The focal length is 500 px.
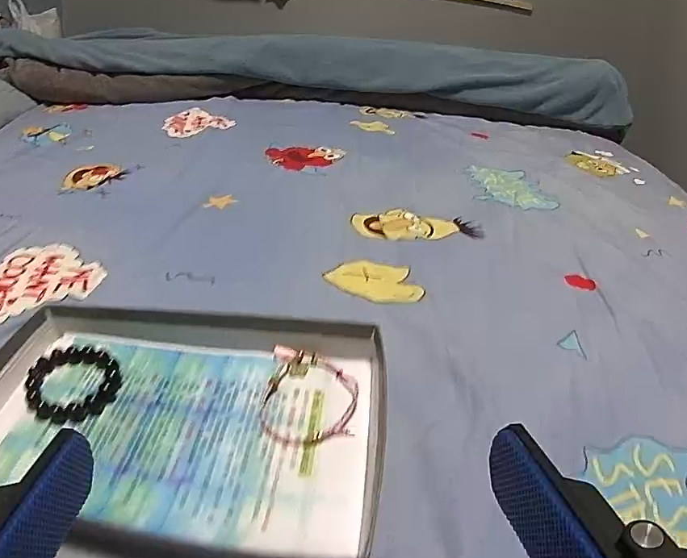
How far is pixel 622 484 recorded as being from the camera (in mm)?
284

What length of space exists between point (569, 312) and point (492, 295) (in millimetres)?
82

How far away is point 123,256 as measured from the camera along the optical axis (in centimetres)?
51.7

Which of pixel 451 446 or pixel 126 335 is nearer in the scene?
pixel 451 446

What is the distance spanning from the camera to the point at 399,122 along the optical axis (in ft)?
3.35

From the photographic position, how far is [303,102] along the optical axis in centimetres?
112.2

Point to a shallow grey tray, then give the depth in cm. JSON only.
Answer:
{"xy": [378, 414], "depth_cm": 31.5}

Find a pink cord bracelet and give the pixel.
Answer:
(311, 402)

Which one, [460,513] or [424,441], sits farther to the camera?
[424,441]

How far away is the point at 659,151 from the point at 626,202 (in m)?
1.64

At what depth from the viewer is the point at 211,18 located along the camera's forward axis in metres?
2.06

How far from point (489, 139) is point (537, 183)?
0.738ft

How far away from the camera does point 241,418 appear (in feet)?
1.09

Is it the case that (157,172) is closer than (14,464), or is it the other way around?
(14,464)

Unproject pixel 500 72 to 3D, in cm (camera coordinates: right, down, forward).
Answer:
(39.2, -49.9, 109.6)

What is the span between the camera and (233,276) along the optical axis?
0.49 meters

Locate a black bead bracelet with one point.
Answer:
(73, 382)

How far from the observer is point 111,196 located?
653 millimetres

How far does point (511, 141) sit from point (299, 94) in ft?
1.67

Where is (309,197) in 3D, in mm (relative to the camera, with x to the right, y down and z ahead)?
(-45, -111, 665)
